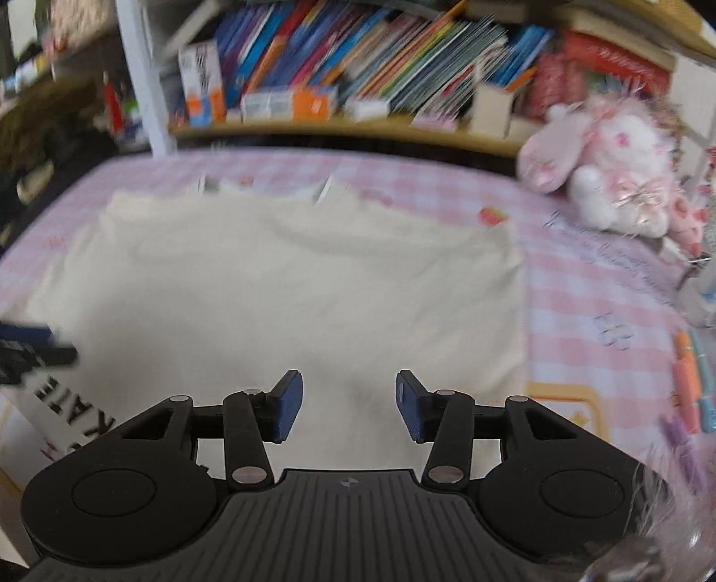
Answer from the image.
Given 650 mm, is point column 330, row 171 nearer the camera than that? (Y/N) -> Y
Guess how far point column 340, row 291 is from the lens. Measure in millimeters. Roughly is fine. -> 268 mm
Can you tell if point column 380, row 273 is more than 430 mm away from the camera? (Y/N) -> N
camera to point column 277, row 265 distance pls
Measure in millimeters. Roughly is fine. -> 290 mm
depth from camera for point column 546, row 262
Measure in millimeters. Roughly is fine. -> 286 mm
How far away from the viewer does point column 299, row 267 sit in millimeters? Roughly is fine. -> 288 mm
